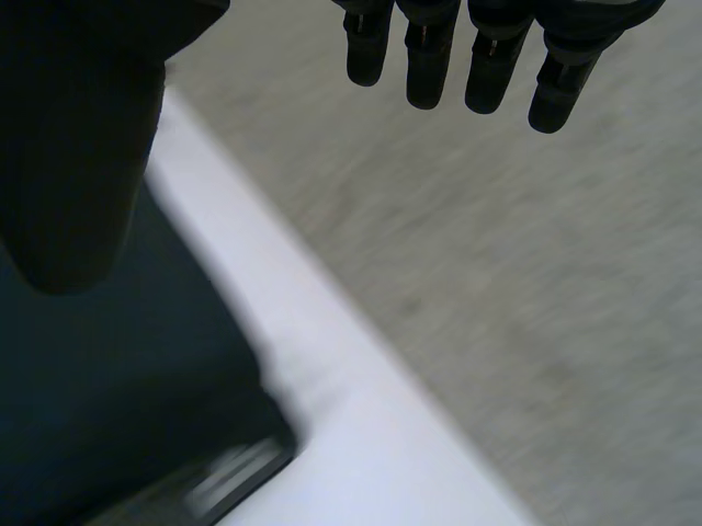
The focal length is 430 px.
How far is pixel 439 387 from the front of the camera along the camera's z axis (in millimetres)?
611

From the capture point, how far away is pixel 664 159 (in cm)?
48.3

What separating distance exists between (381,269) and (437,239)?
0.09 metres

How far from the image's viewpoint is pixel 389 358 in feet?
2.04

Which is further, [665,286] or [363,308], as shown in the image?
[363,308]

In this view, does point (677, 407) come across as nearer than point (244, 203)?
Yes

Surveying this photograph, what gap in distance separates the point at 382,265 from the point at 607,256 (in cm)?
28.6

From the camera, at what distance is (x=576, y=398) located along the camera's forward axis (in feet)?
1.77

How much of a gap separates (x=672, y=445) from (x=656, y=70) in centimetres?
43.2

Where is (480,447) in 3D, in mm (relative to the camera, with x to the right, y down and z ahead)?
(185, 260, 594)

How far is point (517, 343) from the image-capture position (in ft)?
1.85

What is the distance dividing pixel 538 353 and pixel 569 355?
3.7cm

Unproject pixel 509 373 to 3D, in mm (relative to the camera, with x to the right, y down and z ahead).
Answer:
(215, 151, 571)

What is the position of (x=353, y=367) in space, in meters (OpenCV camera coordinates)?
(0.008, 0.135, 0.539)

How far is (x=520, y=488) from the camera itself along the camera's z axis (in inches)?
22.73

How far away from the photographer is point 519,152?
0.55 meters

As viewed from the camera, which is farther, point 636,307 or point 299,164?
point 299,164

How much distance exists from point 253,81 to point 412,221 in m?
0.35

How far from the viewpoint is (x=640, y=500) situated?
520 millimetres

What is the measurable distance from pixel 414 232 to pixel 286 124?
267 millimetres

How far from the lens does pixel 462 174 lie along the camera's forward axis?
576 millimetres
